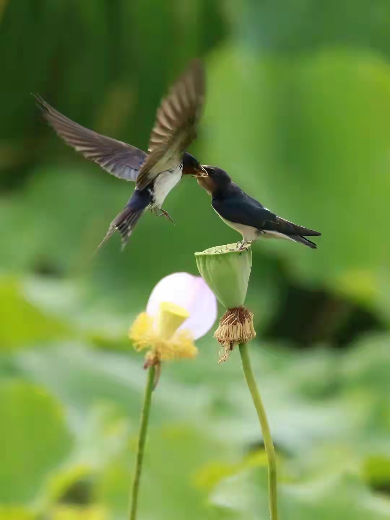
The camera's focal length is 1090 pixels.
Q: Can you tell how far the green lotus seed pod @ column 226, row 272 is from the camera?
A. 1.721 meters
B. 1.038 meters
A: B.
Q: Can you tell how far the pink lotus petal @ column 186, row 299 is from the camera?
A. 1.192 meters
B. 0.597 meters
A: A.
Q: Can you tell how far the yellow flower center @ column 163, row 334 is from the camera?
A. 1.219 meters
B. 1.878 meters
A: A.
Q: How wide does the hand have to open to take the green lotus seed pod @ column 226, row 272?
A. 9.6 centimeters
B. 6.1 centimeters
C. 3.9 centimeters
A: B.
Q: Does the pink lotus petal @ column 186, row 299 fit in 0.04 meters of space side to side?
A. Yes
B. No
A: B.
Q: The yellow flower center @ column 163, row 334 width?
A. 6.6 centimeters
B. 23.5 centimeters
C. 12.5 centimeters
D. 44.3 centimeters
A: A.
